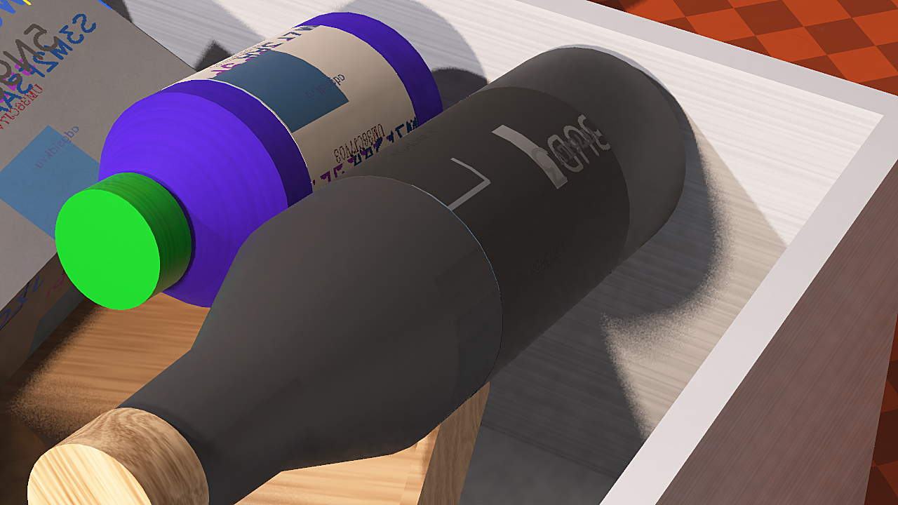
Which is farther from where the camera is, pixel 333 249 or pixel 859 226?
pixel 859 226

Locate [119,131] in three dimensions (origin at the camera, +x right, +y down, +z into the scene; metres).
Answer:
(-0.081, -0.030, 0.526)

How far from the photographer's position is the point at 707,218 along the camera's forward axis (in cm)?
59.9

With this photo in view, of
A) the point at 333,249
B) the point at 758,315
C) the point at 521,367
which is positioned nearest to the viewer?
the point at 333,249

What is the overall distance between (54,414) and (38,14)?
0.370 feet

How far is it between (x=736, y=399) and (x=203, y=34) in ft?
0.845

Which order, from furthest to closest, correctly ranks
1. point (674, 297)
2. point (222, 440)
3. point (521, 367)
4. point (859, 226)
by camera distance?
point (521, 367), point (674, 297), point (859, 226), point (222, 440)

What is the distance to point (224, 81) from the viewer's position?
20.84 inches

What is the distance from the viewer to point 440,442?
54.4cm

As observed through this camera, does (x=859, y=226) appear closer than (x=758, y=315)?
No

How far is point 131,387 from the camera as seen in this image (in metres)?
0.610

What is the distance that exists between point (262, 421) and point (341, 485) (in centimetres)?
15.4

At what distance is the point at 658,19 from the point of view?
89.3 centimetres

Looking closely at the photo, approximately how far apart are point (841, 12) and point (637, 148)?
37.0cm

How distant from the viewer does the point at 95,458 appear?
39.6 centimetres

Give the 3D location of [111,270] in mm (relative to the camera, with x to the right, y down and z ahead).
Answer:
(-79, 4, 503)

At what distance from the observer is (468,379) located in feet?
1.560

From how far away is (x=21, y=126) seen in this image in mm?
576

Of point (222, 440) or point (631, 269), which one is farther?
point (631, 269)

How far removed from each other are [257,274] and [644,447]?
9.0 centimetres

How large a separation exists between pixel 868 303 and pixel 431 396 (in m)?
0.148

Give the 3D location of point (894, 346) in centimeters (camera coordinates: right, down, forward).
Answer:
(15.3, 3.2, 73.4)

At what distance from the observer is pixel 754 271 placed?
0.601 meters
